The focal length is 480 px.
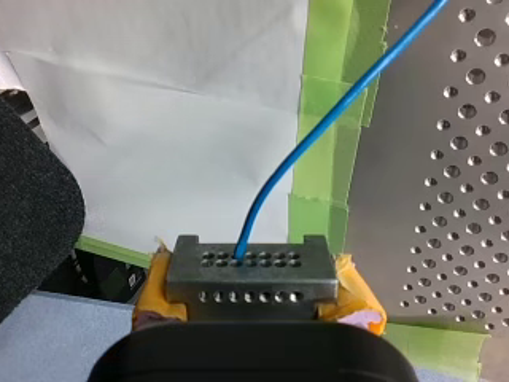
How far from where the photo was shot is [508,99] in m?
0.248

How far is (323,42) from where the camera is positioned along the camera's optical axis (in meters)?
0.266

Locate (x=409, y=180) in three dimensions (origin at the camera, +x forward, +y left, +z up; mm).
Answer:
(301, -96, 6)

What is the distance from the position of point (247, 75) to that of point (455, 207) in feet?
0.501

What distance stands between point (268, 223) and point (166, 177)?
3.65 inches

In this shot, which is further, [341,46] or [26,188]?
[26,188]

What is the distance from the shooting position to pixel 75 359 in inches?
19.27

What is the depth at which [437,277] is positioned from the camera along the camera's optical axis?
34.3 cm

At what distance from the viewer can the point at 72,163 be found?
1.476 ft

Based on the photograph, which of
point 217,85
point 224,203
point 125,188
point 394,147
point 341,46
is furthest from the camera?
point 125,188

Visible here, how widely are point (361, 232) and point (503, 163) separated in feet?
0.347

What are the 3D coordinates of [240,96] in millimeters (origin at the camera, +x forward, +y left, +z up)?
(313, 9, 61)

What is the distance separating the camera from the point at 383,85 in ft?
0.882

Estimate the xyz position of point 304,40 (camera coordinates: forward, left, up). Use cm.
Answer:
(27.0, -2.8, 8.4)

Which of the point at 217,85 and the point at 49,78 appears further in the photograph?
the point at 49,78

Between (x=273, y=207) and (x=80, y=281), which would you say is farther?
(x=80, y=281)

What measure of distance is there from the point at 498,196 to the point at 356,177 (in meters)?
0.082

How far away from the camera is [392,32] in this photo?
25.0cm

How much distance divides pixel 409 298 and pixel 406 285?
11 mm

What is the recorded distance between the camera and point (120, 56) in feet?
1.127

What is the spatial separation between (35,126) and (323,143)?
0.960 ft

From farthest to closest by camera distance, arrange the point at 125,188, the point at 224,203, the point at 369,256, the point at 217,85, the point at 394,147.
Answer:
the point at 125,188 > the point at 224,203 > the point at 369,256 > the point at 217,85 > the point at 394,147

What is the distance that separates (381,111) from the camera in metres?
0.280
